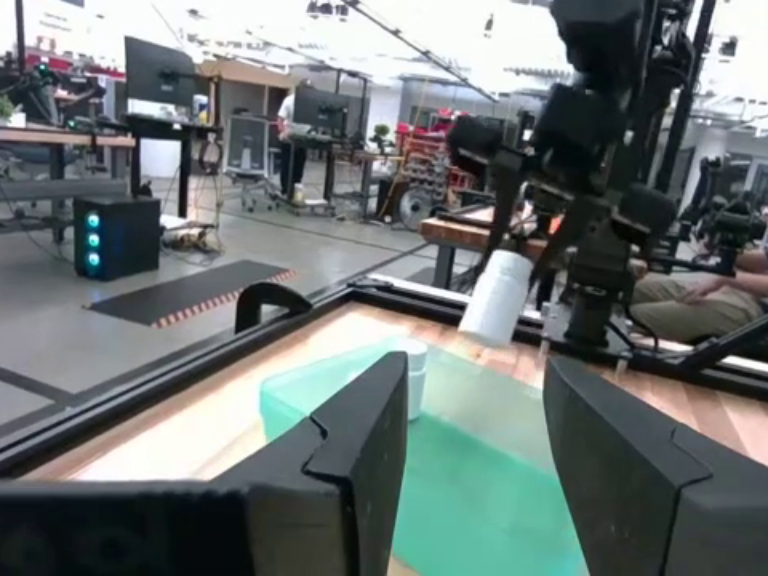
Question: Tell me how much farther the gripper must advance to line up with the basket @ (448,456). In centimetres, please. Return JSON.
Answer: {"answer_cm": 29.0}

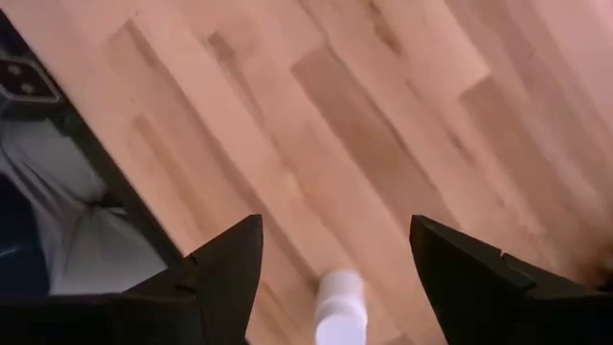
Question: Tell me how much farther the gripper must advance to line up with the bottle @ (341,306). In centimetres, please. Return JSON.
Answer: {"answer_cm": 8.3}

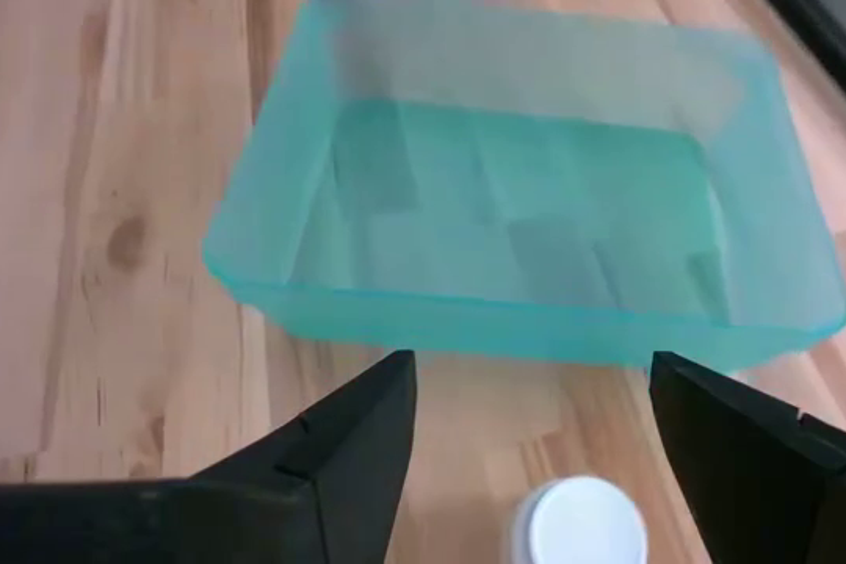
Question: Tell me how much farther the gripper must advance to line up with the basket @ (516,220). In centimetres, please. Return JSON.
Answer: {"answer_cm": 18.4}

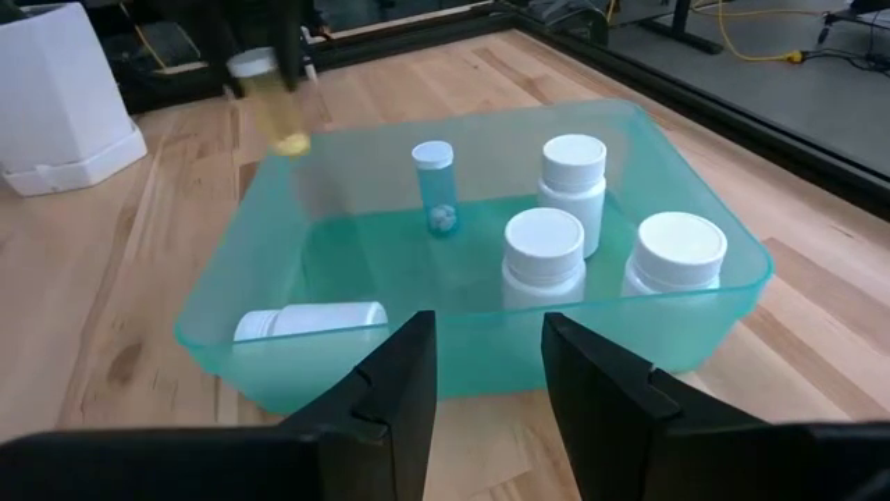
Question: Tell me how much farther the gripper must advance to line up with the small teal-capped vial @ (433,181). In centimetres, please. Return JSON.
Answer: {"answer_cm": 18.9}

